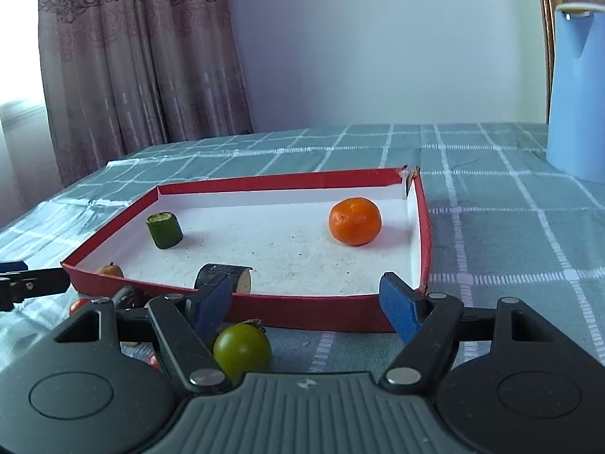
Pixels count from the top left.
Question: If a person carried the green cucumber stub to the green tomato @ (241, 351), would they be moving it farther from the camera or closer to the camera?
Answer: closer

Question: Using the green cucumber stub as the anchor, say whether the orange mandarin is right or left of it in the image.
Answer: right

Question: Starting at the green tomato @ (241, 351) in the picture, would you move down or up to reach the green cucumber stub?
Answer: up

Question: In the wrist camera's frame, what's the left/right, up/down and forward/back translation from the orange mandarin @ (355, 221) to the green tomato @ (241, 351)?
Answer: left: 0.074 m, down: 0.062 m, back: 0.109 m

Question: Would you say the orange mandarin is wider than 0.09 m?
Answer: no

